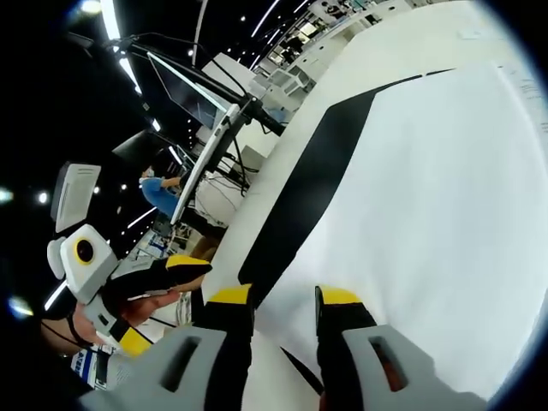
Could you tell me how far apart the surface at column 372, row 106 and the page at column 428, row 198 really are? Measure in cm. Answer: 15.2
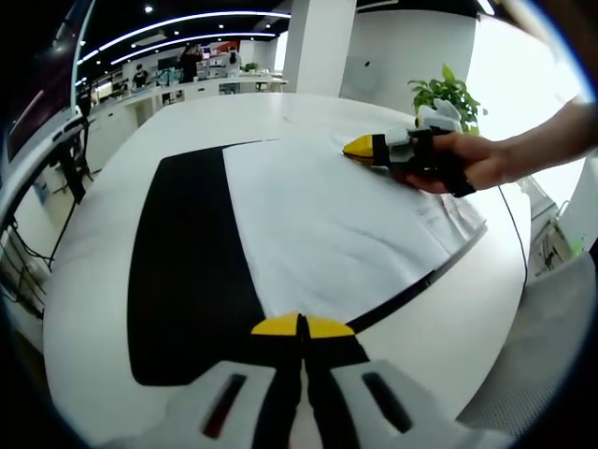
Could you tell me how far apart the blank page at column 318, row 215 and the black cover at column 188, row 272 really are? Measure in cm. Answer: 12.9
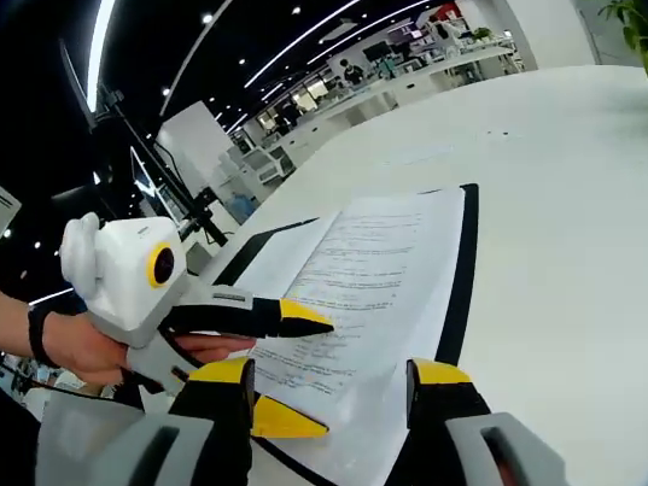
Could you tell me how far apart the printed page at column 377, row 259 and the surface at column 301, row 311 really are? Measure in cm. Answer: 9.2
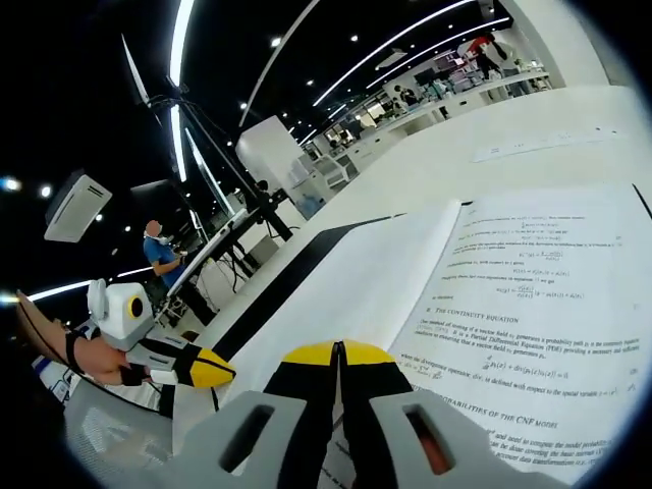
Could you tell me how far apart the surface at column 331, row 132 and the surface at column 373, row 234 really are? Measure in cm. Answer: 548.1
